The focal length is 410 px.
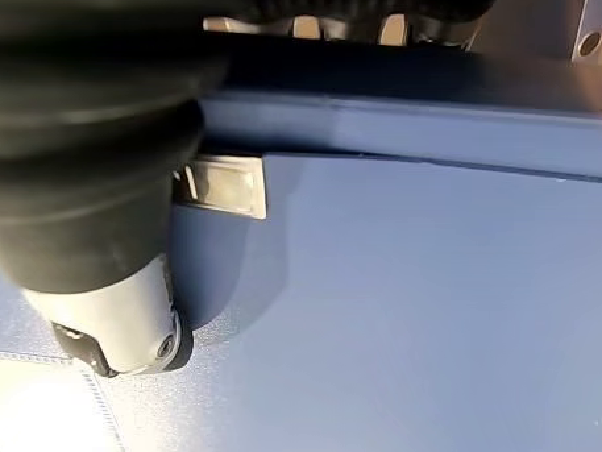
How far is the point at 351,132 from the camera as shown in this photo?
0.07m

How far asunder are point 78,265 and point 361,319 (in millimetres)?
63

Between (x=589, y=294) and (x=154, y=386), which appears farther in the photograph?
(x=154, y=386)

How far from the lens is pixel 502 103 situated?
7.4 centimetres

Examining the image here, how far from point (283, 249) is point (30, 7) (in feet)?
0.20

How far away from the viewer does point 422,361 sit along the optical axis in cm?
10.7

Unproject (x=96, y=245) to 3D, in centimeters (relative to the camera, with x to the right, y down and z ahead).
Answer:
(-3.4, 0.3, 6.7)

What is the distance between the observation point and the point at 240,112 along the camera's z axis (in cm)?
7.4

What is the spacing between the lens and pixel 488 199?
8.1cm

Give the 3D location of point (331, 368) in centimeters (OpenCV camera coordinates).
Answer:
(0.8, 3.8, 11.2)

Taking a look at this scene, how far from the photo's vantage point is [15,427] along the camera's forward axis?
0.14 m

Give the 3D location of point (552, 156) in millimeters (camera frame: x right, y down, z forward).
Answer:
(43, -12, 76)

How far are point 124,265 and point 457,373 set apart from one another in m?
0.08

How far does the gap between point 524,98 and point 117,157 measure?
0.221ft

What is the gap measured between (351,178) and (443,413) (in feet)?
0.25

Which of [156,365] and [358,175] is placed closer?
[358,175]

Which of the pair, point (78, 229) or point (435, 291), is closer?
point (78, 229)

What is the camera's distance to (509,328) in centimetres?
9.8

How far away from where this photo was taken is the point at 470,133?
0.244 feet

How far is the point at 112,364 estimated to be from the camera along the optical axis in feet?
0.30

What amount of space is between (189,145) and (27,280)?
36 millimetres

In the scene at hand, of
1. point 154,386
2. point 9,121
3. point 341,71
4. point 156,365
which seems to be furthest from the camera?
point 154,386

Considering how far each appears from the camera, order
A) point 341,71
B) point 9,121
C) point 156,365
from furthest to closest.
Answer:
point 156,365, point 341,71, point 9,121
